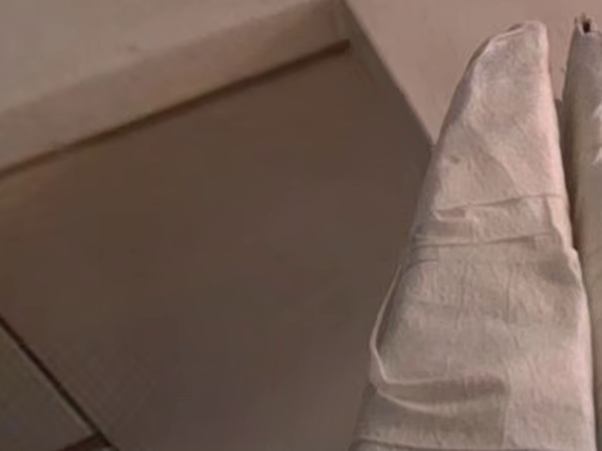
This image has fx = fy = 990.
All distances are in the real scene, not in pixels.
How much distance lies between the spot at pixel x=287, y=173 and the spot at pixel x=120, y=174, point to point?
9.1 cm.

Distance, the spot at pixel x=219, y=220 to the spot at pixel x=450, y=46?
17.6 cm.

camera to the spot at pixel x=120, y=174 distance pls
49.7 cm.

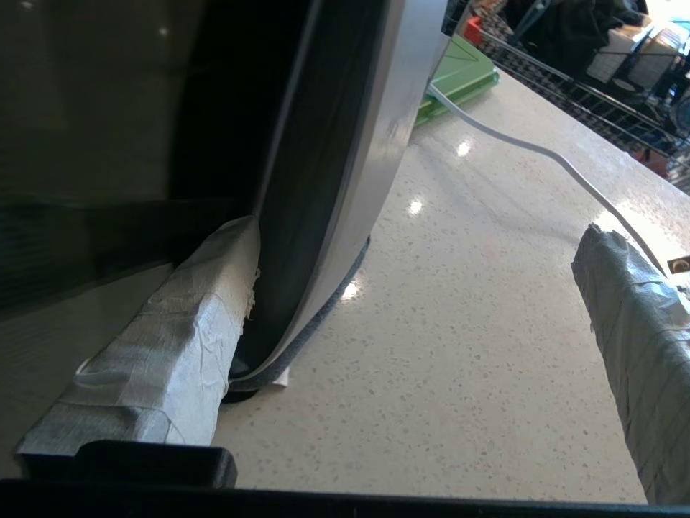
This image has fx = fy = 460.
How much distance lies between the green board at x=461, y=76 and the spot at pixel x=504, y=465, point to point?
44.5 cm.

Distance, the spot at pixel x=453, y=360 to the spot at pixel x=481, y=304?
6.6 cm.

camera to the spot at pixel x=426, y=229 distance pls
41.3 cm.

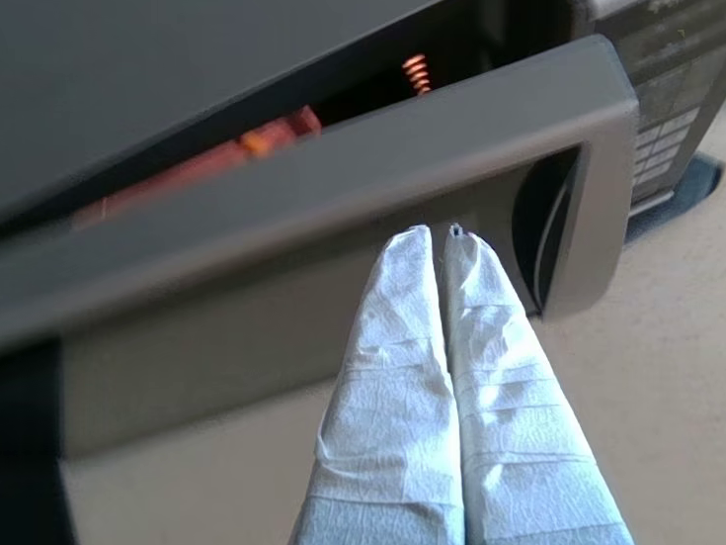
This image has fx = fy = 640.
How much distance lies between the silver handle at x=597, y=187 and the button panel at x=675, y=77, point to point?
7.7 cm.

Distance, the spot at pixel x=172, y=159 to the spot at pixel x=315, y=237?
6.6 cm.

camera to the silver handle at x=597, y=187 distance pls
26.1 cm.

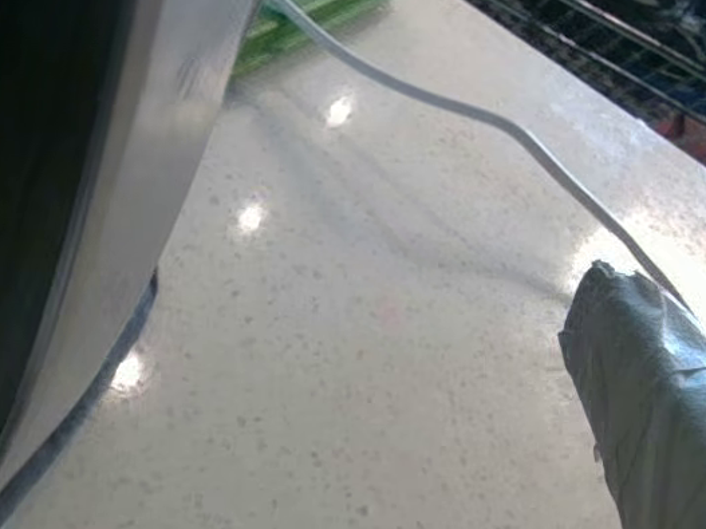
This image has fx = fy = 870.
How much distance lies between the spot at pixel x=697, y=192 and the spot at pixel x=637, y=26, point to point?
52.8 cm.

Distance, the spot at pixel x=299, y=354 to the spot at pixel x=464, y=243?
14.8 cm.

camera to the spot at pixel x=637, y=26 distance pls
112.0 cm.

